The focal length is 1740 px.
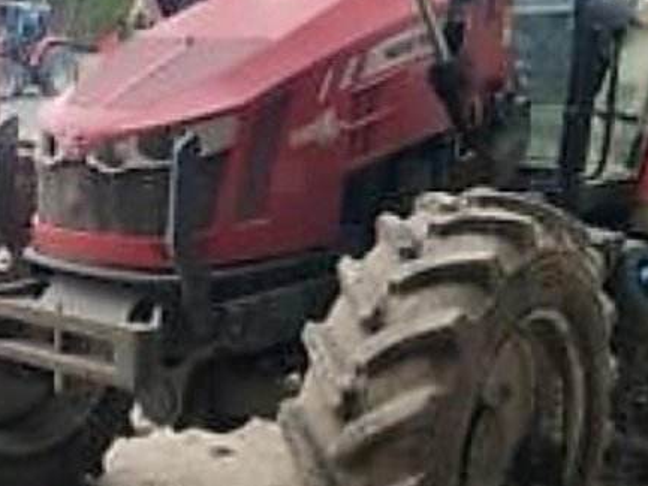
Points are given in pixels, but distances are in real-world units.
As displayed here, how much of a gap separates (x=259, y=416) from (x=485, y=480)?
57cm

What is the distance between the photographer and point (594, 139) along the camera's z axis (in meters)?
5.05

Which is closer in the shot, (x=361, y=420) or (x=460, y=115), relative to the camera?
(x=361, y=420)

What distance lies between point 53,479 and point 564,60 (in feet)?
6.15

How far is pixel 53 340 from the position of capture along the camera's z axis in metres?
4.10

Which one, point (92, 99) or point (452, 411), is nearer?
point (452, 411)

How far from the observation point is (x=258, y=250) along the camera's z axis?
13.4 feet

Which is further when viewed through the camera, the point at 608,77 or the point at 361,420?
the point at 608,77

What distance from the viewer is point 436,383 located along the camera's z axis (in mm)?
3470

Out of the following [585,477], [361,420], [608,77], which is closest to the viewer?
[361,420]

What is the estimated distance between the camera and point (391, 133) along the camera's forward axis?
4.31m

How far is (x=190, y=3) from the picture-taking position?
4.90m

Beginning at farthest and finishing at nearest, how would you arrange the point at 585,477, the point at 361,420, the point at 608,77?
1. the point at 608,77
2. the point at 585,477
3. the point at 361,420

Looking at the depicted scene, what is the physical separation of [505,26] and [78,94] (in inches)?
45.7

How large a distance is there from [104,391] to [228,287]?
3.09 ft

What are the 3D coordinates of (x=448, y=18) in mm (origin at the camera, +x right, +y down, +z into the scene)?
(314, -567, 4376)

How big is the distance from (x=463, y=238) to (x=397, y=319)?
0.28 meters

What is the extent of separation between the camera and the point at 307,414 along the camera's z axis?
11.4 feet

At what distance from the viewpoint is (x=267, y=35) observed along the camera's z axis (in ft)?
13.5

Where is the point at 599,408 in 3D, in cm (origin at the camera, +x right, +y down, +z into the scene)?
(64, 39, 407)

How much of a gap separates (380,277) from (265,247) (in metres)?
0.59

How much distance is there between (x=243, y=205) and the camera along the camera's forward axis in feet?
13.2

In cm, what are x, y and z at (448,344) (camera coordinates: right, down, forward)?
(25, 20, 349)
